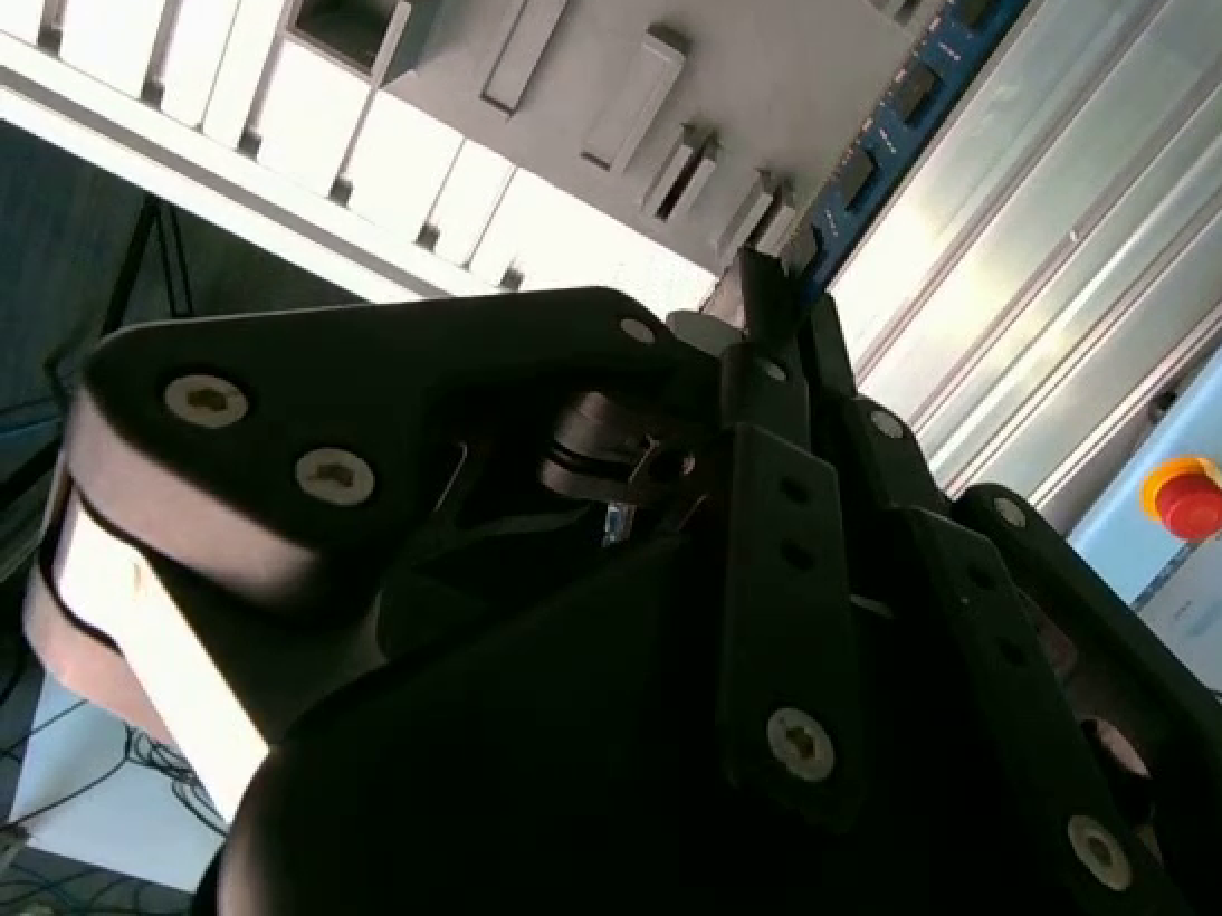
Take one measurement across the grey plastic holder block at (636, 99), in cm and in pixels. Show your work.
Real span ≈ 5.5 cm
Endpoints: (599, 164), (673, 37)
Span in pixels = sqrt((673 - 599)^2 + (164 - 37)^2) = 147 px
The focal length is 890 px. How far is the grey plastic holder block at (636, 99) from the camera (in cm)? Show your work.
Depth = focal length * real span / span in pixels = 890 * 5.5 / 147 = 33.3 cm
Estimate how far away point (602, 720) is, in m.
0.068
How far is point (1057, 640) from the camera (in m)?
0.111
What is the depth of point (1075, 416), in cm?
42.1
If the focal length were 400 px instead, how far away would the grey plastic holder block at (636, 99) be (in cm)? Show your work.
Depth = focal length * real span / span in pixels = 400 * 5.5 / 147 = 15.0 cm
